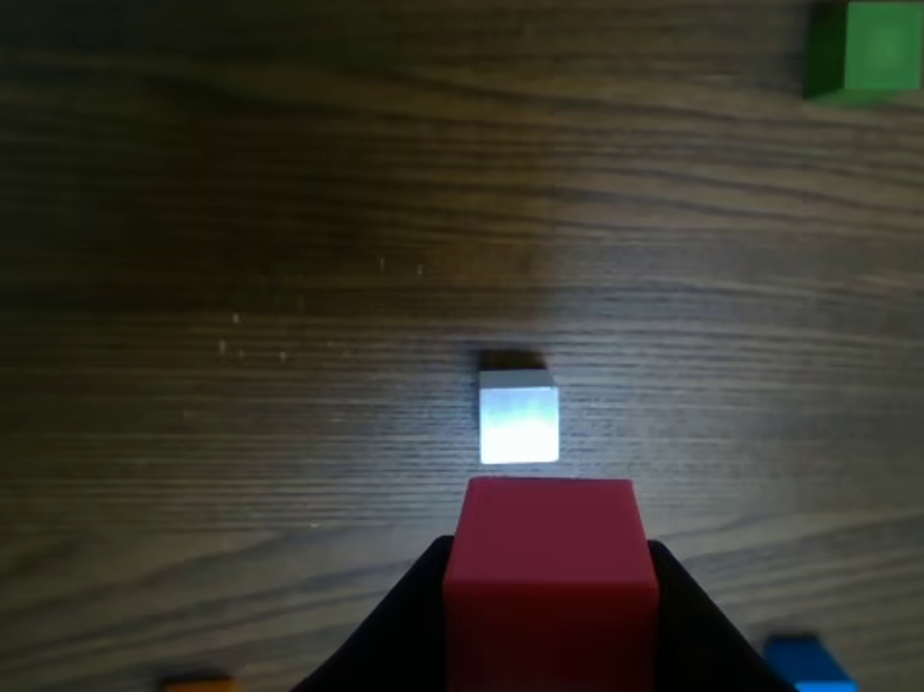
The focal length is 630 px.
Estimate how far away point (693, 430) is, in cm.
24.2
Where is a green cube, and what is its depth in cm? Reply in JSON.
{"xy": [866, 35], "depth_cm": 19.8}
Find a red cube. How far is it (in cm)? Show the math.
Location: (548, 582)
Endpoints: (443, 584), (656, 584)
Size in pixels = 656 - 443 = 213 px
Physical size ≈ 2.7 cm
Distance from the camera = focal length × physical size / size in pixels = 630 × 2.7 / 213 = 8.0 cm
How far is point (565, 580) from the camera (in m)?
0.078
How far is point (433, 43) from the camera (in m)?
0.209
